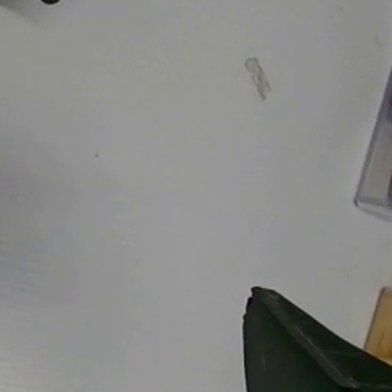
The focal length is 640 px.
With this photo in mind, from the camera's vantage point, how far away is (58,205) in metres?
0.354

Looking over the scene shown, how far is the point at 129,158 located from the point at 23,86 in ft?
0.262

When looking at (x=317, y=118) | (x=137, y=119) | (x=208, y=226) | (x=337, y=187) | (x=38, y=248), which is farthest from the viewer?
(x=337, y=187)

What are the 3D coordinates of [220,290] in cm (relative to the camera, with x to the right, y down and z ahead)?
(1.6, 6.6, 45.0)

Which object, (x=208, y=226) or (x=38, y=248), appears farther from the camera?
(x=208, y=226)

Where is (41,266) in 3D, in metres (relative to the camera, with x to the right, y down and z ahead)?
(-0.088, 0.040, 0.355)

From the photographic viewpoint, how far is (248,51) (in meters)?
0.417

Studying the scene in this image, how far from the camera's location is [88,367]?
0.392m

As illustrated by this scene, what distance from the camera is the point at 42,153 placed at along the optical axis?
0.341 meters

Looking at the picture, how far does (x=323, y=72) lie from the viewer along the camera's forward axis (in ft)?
1.524

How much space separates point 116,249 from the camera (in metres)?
0.386

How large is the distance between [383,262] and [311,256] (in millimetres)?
91

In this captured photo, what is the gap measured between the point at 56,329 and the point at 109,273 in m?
0.047

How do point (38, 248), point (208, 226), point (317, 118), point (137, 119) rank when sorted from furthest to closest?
point (317, 118) → point (208, 226) → point (137, 119) → point (38, 248)

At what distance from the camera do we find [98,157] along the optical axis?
1.193 ft

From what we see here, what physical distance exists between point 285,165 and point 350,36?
100 millimetres

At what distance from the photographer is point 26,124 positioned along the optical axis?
0.331 metres

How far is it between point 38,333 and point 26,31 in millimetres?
171

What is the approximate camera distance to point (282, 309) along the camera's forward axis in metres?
0.132

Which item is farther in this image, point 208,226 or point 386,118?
point 386,118

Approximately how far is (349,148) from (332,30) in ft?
0.292

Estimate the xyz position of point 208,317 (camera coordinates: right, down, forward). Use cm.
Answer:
(0.8, 8.5, 44.9)
